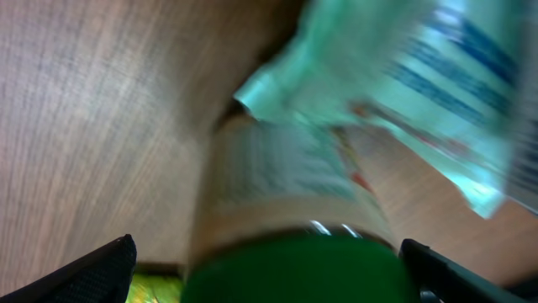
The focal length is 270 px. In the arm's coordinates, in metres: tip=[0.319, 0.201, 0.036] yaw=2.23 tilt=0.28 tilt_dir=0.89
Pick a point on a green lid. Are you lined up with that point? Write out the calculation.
Green lid: pixel (307, 268)
Where the gripper would land: (260, 157)
Error right in the image ≈ 0.009 m
Error up in the image ≈ 0.027 m (measured in the arm's xy plane; from this camera angle, the point appears below the landing spot)
Image right, in the arm's axes = (cos(yaw), sin(yaw)) = (cos(2.23), sin(2.23)) = (-0.612, 0.790)
Image up, in the arm's axes = (-sin(yaw), cos(yaw)) = (-0.790, -0.612)
Move = error right * image right + error up * image up = 0.009 * (-0.612, 0.790) + 0.027 * (-0.790, -0.612) = (-0.027, -0.009) m
Goal = tip + move = (0.319, 0.201) + (-0.027, -0.009) = (0.292, 0.192) m
Distance to move = sqrt((-0.027)^2 + (-0.009)^2) = 0.028 m
Lined up (within 0.02 m)? 0.028 >= 0.02, so no
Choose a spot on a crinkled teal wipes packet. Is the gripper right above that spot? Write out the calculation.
Crinkled teal wipes packet: pixel (409, 61)
Where the gripper would land: (260, 157)
Error right in the image ≈ 0.034 m
Error up in the image ≈ 0.062 m
Image right, in the arm's axes = (cos(yaw), sin(yaw)) = (cos(2.23), sin(2.23)) = (-0.612, 0.790)
Image up, in the arm's axes = (-sin(yaw), cos(yaw)) = (-0.790, -0.612)
Move = error right * image right + error up * image up = 0.034 * (-0.612, 0.790) + 0.062 * (-0.790, -0.612) = (-0.070, -0.011) m
Goal = tip + move = (0.319, 0.201) + (-0.070, -0.011) = (0.249, 0.190) m
Distance to move = sqrt((-0.070)^2 + (-0.011)^2) = 0.071 m
Lined up (within 0.02 m)? 0.071 >= 0.02, so no
